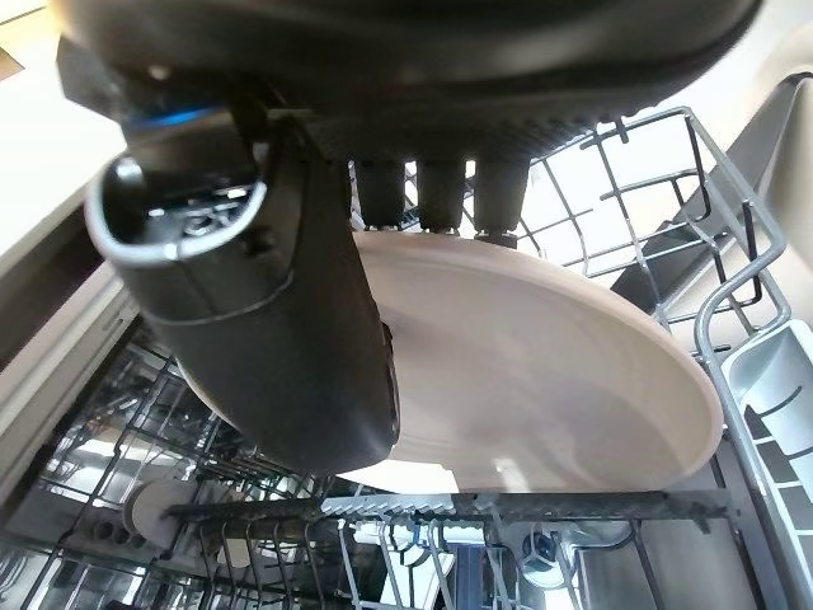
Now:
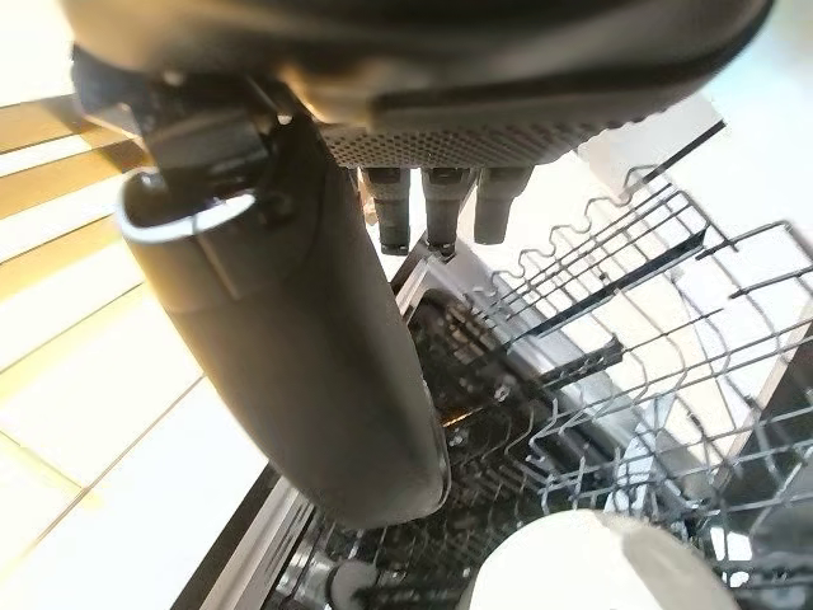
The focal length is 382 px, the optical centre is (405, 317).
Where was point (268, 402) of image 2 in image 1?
on the gripper
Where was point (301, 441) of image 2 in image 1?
on the gripper
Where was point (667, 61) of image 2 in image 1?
on the gripper
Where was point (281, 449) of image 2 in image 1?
on the gripper
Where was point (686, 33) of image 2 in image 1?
on the gripper
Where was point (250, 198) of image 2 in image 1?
moved
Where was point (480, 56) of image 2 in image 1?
on the gripper
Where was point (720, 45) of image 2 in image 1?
on the gripper
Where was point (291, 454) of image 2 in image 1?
on the gripper
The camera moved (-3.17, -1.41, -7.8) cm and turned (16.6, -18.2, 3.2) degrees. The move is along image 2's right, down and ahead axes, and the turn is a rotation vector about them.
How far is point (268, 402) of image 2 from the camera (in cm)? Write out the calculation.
In image 1: it moves with the camera, so can't triangulate
Depth ≈ 6.8 cm
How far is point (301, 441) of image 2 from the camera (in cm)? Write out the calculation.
In image 1: it moves with the camera, so can't triangulate
Depth ≈ 7.5 cm
